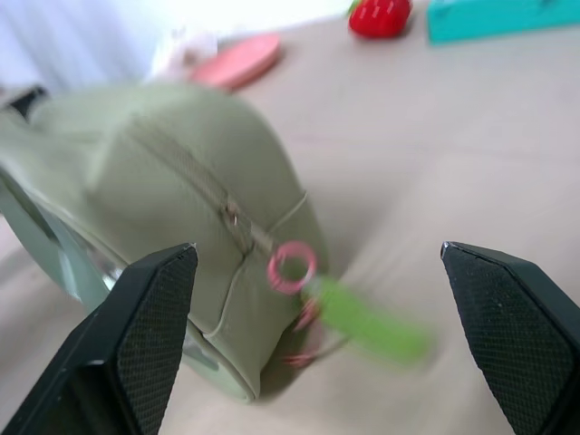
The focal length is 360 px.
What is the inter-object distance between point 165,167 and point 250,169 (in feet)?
0.125

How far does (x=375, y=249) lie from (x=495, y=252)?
0.157 meters

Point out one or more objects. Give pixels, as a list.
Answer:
- green plush keychain (366,318)
- pink ring (292,266)

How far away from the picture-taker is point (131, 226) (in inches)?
4.83

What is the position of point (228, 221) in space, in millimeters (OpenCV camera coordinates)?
(-23, 1, 143)

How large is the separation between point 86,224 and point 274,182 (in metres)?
0.082

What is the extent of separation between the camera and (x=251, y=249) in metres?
0.160

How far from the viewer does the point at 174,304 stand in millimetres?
83

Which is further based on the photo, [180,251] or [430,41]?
[430,41]

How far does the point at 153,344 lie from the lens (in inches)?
2.74

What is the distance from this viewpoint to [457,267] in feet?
0.313

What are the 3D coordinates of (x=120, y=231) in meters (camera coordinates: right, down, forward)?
(-0.055, 0.005, 0.119)

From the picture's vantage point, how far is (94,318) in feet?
0.208

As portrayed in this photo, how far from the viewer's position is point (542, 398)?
6.4 cm

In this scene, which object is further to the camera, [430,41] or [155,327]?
[430,41]

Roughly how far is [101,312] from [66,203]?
0.064 metres

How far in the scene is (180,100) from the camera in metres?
0.151
